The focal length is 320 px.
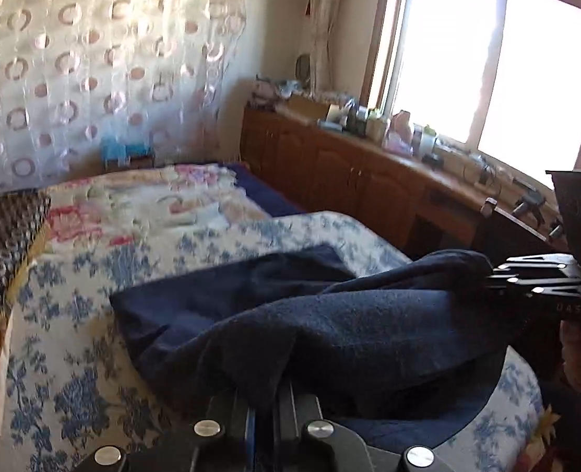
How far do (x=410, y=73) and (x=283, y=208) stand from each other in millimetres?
1257

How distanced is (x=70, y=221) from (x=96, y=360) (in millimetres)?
866

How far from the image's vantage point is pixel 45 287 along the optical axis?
27.3 cm

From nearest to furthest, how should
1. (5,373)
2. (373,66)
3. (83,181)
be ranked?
(5,373)
(83,181)
(373,66)

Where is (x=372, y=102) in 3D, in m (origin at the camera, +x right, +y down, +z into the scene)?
(0.520, -0.854, 1.880)

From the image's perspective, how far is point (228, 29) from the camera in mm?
1796

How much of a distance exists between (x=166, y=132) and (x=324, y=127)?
97.6 centimetres

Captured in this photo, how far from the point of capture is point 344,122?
1828 mm

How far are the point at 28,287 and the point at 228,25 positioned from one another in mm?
2097

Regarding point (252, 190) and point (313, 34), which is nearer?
point (252, 190)

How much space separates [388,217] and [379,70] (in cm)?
100.1

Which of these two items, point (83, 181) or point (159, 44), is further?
point (159, 44)

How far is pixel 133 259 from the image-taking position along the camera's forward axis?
13.73 inches

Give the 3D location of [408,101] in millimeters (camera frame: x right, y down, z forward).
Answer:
(713, -832, 1749)

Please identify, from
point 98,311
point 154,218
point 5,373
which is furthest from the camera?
point 154,218

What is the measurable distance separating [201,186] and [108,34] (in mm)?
1181

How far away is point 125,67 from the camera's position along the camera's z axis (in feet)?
5.04

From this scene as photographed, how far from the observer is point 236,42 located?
187.2cm

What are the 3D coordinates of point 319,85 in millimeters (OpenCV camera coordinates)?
(205, -1024, 2014)

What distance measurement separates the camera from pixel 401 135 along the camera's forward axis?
1592 millimetres

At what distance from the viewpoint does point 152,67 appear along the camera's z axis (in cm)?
163.5

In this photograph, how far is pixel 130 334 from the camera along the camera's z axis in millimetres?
224

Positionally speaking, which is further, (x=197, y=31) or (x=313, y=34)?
(x=313, y=34)
